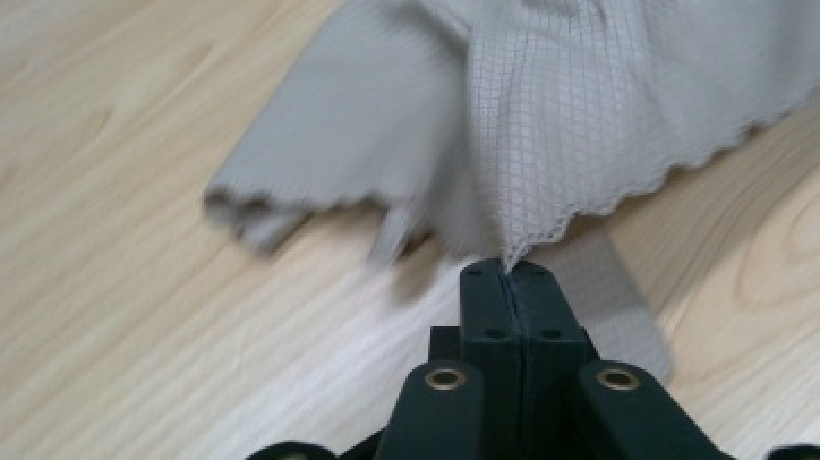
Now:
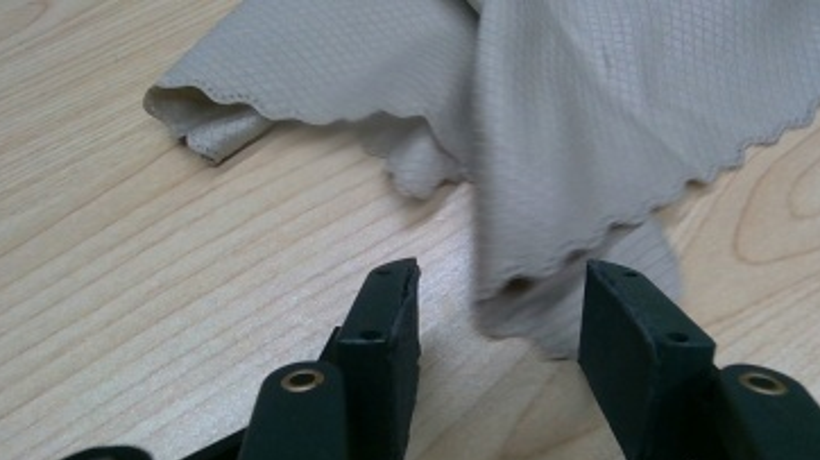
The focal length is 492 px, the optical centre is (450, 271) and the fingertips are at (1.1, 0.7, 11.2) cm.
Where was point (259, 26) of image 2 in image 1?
[281, 124]
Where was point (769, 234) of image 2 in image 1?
[770, 277]
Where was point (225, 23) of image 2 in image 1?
[255, 126]
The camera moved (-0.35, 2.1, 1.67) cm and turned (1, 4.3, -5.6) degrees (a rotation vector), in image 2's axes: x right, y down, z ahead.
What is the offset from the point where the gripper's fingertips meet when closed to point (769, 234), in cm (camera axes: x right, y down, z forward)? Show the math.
In image 1: (770, 277)
Lens distortion: small
Corrected for the turn = (770, 277) rotated by (-1, -4.3, 5.6) degrees = (718, 313)
Disparity in y = 313 - 234 = 79 px
Pixels from centre = 313 - 271 = 42 px
Depth = (focal length * move down - pixels from centre * move ahead) / disparity = (492 * 2.1 - 42 * 1.67) / 79 = (1033.2 - 70.14) / 79 = 963.06 / 79 = 12.2 cm
Right of the camera = (x - centre x) * depth / focal length = (769 - 450) * 12.2 / 492 = 7.9 cm
Down from the camera = (y - centre y) * depth / focal length = (234 - 271) * 12.2 / 492 = -0.9 cm
From the fingertips = (right, down, depth) - fingertips = (7.9, -0.9, 12.2) - (1.1, 0.7, 11.2) = (6.8, -1.6, 1.0) cm
Between the fingers? no
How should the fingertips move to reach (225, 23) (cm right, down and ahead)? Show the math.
In image 1: (255, 126)
Lens distortion: small
Corrected for the turn = (255, 126) rotated by (-1, -4.3, 5.6) degrees = (227, 110)
Disparity in y = 110 - 23 = 87 px
Pixels from centre = 110 - 271 = -161 px
Depth = (focal length * move down - pixels from centre * move ahead) / disparity = (492 * 2.1 - (-161) * 1.67) / 87 = (1033.2 - (-268.87)) / 87 = 1302.07 / 87 = 15.0 cm
Right of the camera = (x - centre x) * depth / focal length = (225 - 450) * 15.0 / 492 = -6.9 cm
Down from the camera = (y - centre y) * depth / focal length = (23 - 271) * 15.0 / 492 = -7.6 cm
From the fingertips = (right, down, depth) - fingertips = (-6.9, -7.6, 15.0) - (1.1, 0.7, 11.2) = (-8.0, -8.3, 3.8) cm
Between the fingers? no
